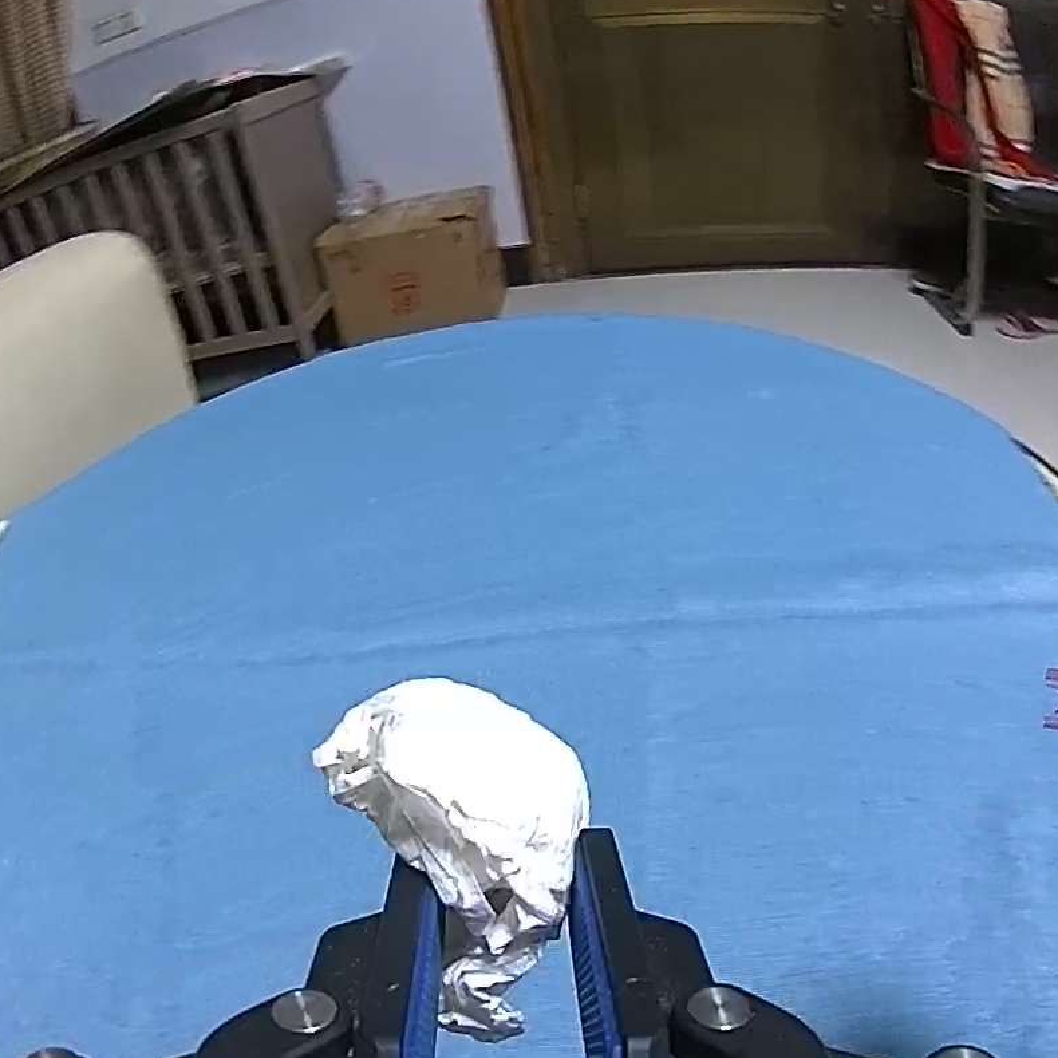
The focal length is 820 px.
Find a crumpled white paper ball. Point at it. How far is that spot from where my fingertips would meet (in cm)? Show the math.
Where the fingertips would meet: at (490, 850), depth: about 13.1 cm
Crumpled white paper ball: at (462, 781), depth: about 11.8 cm
Forward = object depth - fingertip depth = 11.8 - 13.1 = -1.3 cm
Right of the fingertips: about -0.4 cm
Down from the fingertips: about -1.4 cm
Total distance = sqrt(forward^2 + right^2 + down^2) = sqrt((-1.3)^2 + (-0.4)^2 + (-1.4)^2) = 2.0 cm
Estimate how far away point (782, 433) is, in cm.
54.5
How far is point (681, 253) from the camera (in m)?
2.468
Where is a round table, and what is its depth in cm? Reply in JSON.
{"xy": [630, 556], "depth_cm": 47.2}
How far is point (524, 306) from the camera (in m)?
2.416
